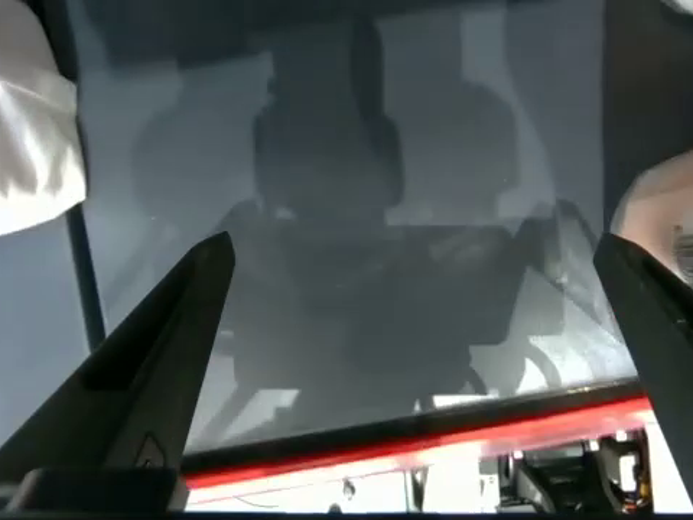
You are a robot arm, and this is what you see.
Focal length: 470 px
Give an estimate of the distance between the spot at pixel <474, 214> and the spot at pixel <162, 410>. (Unit: meters) -> 0.114 m
Looking at this photo, what's the depth of the spot at pixel <83, 175> (meters)? -> 0.165 m
Find the depth of the spot at pixel <363, 243>. (Unit: meters) -> 0.162 m
Say the depth of the spot at pixel <184, 389>. (Unit: meters) -> 0.099 m
